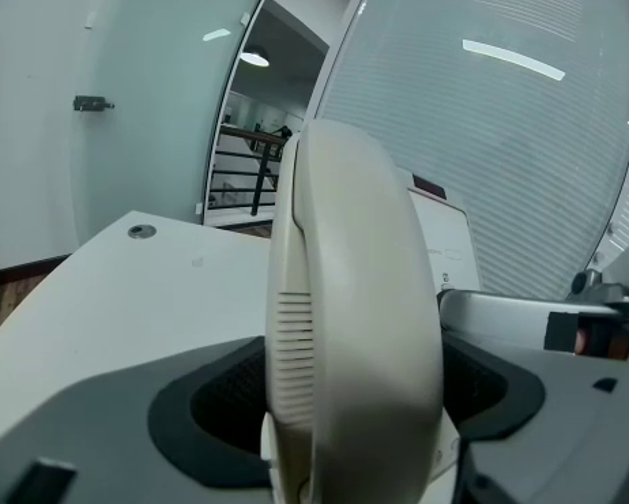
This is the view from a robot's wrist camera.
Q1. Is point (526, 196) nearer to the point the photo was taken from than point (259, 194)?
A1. yes

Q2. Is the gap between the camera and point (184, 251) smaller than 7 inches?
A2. no

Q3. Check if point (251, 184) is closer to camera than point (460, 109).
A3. no

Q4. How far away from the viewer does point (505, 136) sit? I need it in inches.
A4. 13.4 inches

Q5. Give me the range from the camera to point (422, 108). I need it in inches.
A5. 18.1 inches

